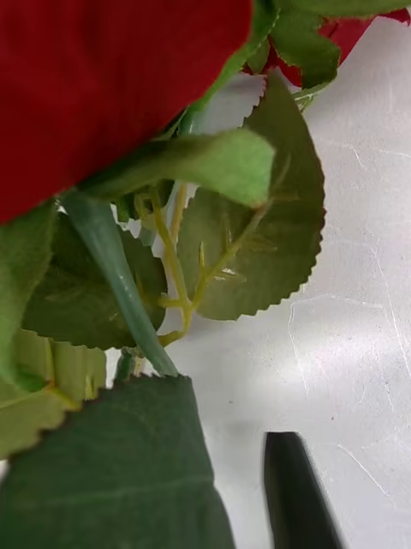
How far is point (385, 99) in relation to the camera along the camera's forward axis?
97 millimetres

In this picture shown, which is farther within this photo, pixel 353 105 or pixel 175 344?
pixel 175 344

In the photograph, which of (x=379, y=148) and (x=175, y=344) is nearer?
(x=379, y=148)

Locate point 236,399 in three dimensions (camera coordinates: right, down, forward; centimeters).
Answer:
(1.3, 4.5, 12.1)

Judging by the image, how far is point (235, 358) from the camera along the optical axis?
11.9 centimetres

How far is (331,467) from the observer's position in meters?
0.12

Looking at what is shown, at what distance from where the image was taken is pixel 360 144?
0.328 feet

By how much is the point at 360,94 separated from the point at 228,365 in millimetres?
96

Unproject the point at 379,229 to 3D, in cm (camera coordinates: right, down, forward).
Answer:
(5.5, -1.4, 10.2)

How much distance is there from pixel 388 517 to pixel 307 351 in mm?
66

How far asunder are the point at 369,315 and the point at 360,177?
4.3 cm

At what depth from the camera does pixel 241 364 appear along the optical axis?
0.12m

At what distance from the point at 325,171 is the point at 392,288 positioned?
0.04m

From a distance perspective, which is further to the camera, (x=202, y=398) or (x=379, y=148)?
(x=202, y=398)

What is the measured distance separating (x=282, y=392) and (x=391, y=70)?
0.10 meters

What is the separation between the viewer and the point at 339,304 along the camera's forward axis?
10.9 cm

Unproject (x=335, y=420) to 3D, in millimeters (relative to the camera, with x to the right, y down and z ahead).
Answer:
(46, 50, 115)

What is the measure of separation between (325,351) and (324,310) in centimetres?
1.4

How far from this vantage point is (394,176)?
99 mm

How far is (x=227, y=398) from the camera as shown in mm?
122

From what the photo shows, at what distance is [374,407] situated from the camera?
0.11 m
